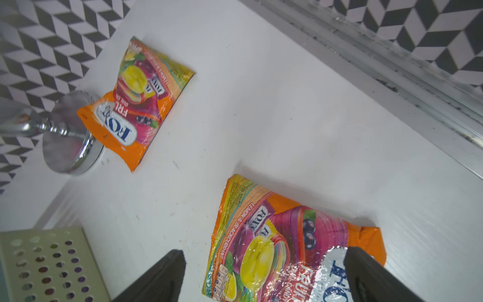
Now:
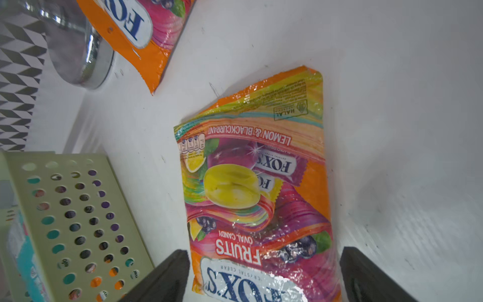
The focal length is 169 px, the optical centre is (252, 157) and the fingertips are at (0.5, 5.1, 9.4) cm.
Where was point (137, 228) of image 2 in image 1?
[106, 288]
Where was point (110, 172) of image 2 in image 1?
[84, 240]
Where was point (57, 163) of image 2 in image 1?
[39, 237]
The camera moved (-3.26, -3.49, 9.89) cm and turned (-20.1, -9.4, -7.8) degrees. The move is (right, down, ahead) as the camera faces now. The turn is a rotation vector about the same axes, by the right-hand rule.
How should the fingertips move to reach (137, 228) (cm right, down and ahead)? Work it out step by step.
In image 1: (106, 288)
Lens distortion: small, but non-square pixels can throw off triangulation
Depth ≈ 22.2 cm
Right of the camera ≈ -15.2 cm
Down from the camera ≈ 8.8 cm
From the fingertips = (right, down, depth) - fingertips = (-15.2, 8.8, 22.2) - (0.5, 5.1, 9.4) = (-15.7, 3.7, 12.8) cm
Between the fingers? no
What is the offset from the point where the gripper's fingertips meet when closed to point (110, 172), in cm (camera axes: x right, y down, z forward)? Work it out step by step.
In image 1: (84, 240)
Lens distortion: small
With the camera's turn undone = (84, 240) rotated by (20.1, 9.4, 7.8) degrees = (137, 152)
Parallax in x = 137 - 110 = 27 px
Pixels from centre = 137 - 252 = -115 px
Depth = (focal length × move right - pixels from centre × move ahead) / parallax = (169 × (-3.26) - (-115) × 9.89) / 27 = (-550.94 - (-1137.35)) / 27 = 586.41 / 27 = 21.7 cm
Right of the camera ≈ -18.5 cm
Down from the camera ≈ 1.8 cm
From the fingertips = (right, down, depth) - fingertips = (-18.5, 1.8, 21.7) - (0.5, 5.1, 9.4) = (-19.0, -3.3, 12.3) cm
Between the fingers? no
